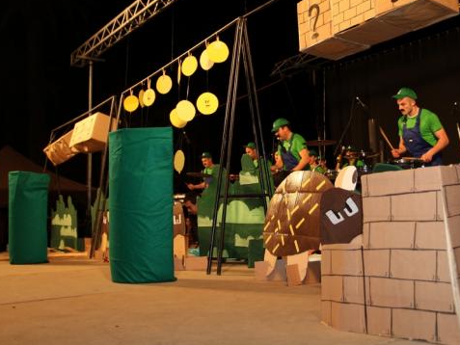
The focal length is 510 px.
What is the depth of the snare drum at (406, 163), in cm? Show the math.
Edges: (390, 164), (422, 161)
Physical size ≈ 27.6 cm
Size in pixels = √((422 − 390)² + (164 − 161)²) = 32 px
Distance from the camera = focal length × physical size / size in pixels = 510 × 27.6 / 32 = 439.9 cm
